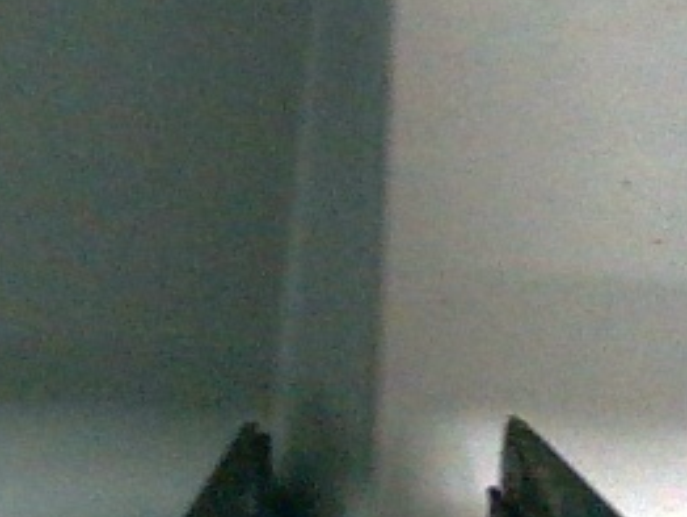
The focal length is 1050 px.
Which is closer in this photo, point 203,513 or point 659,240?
point 203,513

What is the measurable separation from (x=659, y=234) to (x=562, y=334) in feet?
0.06

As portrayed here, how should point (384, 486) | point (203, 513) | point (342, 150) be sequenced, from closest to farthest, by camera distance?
1. point (203, 513)
2. point (384, 486)
3. point (342, 150)

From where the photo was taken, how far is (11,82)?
0.419 feet

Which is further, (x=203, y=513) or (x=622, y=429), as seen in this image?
(x=622, y=429)

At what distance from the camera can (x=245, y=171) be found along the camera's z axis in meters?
0.12

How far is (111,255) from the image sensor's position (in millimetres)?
117

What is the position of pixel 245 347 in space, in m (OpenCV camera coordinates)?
(-0.010, 0.009, 0.108)

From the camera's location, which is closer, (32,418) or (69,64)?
(32,418)

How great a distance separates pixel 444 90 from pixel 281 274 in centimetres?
3.4

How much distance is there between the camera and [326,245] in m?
0.12

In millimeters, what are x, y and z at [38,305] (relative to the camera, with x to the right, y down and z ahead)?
(-34, 5, 114)

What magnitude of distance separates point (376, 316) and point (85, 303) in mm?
32

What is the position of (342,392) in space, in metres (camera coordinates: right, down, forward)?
(0.000, 0.013, 0.105)

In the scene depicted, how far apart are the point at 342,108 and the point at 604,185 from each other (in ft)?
0.11

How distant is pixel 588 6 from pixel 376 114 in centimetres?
3.7

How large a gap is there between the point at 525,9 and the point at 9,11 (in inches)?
2.67

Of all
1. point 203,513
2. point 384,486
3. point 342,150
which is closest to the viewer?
point 203,513

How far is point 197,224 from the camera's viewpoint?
0.12m

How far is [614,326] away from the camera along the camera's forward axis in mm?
121

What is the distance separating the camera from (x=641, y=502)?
112 millimetres

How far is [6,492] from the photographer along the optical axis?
0.10m

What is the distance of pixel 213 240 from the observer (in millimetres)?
118
